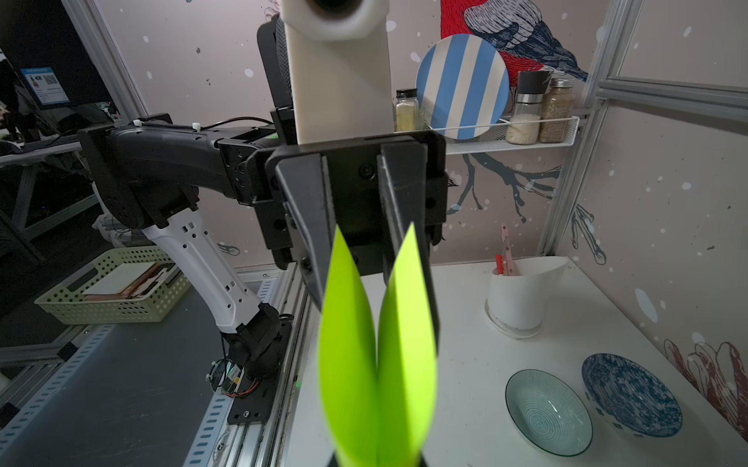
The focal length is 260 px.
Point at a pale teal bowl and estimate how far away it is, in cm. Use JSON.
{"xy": [549, 414], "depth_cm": 41.5}
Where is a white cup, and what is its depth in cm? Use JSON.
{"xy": [518, 294], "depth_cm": 49.4}
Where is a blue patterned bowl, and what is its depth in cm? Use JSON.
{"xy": [629, 397], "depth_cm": 43.5}
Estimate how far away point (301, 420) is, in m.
0.077
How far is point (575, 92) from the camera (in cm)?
60.7
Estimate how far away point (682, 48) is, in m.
0.449
